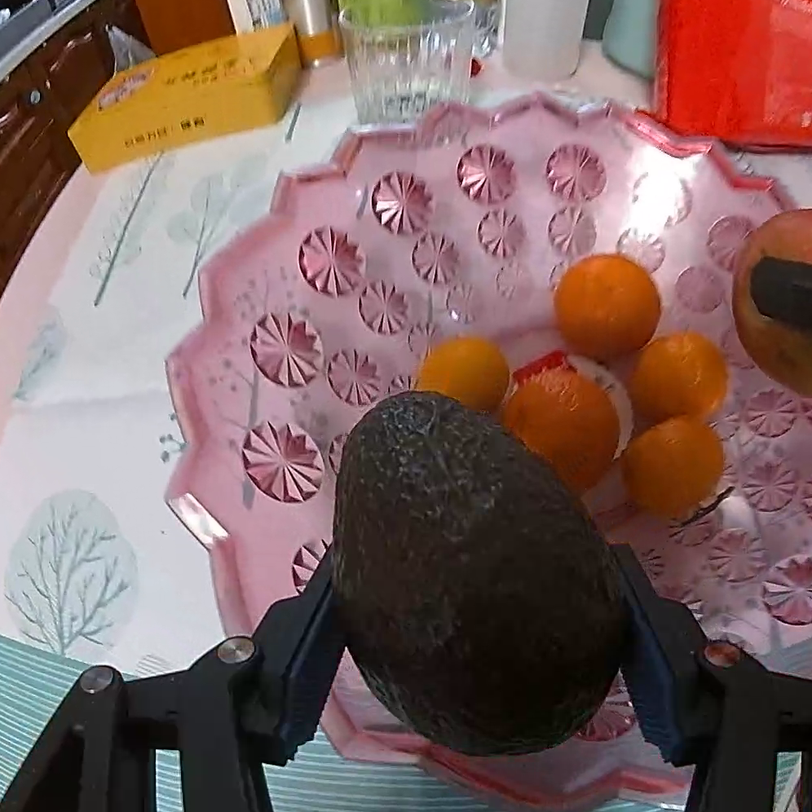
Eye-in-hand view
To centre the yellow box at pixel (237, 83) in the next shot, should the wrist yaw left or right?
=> left
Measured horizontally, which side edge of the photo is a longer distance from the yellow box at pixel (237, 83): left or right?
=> right
